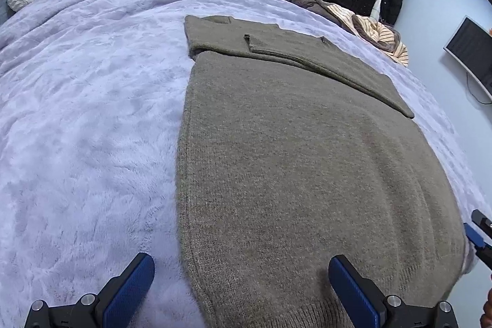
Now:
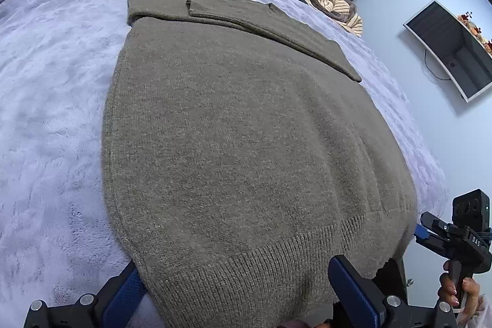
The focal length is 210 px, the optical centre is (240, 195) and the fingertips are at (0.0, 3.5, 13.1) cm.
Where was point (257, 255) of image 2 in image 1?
[325, 306]
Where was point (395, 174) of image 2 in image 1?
[449, 218]
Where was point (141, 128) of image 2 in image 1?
[218, 174]
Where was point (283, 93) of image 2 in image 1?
[349, 139]
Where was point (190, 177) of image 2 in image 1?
[268, 229]
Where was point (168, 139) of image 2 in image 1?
[246, 187]
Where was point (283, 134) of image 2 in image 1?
[351, 184]
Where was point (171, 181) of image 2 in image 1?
[249, 231]
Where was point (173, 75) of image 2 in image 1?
[245, 118]
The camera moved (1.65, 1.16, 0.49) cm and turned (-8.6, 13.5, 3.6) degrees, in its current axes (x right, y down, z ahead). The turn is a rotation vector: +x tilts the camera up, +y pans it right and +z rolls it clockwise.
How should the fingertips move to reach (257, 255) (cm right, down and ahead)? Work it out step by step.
Same point in image 1: (325, 306)
Lens distortion: too large to triangulate
Estimated depth: about 11.4 cm
Right of the camera: about 1.0 cm
Down from the camera: about 3.4 cm
Offset = (right, down, depth) - fingertips = (1.0, 3.4, 11.4) - (0.0, 3.5, 13.1) = (1.0, -0.1, -1.7) cm
Would the fingertips close on that exact spot? yes
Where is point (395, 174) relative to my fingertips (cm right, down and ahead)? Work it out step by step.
Same point in image 1: (449, 218)
Lens distortion: too large to triangulate
Estimated depth: about 21.1 cm
Right of the camera: about 19.6 cm
Down from the camera: about -2.6 cm
Offset = (right, down, depth) - fingertips = (19.6, -2.6, 21.1) - (0.0, 3.5, 13.1) = (19.6, -6.1, 8.0) cm
Would the fingertips close on that exact spot? no
